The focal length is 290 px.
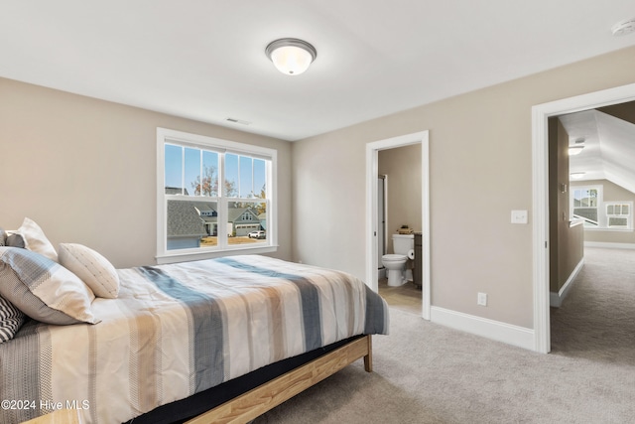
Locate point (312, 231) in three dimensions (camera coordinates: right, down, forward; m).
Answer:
(-0.09, 0.32, 4.68)

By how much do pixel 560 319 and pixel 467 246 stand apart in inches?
57.9

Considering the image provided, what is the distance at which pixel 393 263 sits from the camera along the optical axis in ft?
15.7

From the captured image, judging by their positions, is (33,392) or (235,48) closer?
(33,392)

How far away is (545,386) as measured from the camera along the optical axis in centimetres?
202

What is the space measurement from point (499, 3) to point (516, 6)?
0.40ft

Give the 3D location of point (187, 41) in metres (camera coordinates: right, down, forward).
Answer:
(-0.95, -1.25, 2.11)

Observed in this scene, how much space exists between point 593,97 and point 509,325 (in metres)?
2.07

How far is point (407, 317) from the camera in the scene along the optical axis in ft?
11.2

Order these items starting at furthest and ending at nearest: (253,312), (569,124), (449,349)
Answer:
(569,124)
(449,349)
(253,312)

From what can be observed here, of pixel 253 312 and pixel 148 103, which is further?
pixel 148 103

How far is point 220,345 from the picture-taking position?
1.47 metres

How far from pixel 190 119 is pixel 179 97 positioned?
0.71m

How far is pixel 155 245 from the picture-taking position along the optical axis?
11.5 feet

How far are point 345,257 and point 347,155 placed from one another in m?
1.49

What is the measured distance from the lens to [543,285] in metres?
2.55

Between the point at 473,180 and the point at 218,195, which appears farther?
the point at 218,195

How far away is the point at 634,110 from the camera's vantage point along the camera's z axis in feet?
9.96

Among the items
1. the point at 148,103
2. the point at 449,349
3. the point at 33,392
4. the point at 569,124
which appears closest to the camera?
the point at 33,392

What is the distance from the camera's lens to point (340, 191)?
168 inches

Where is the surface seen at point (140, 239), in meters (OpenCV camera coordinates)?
(-2.08, 0.33, 3.38)

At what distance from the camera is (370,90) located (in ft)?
9.77

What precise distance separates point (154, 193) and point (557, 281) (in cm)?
512
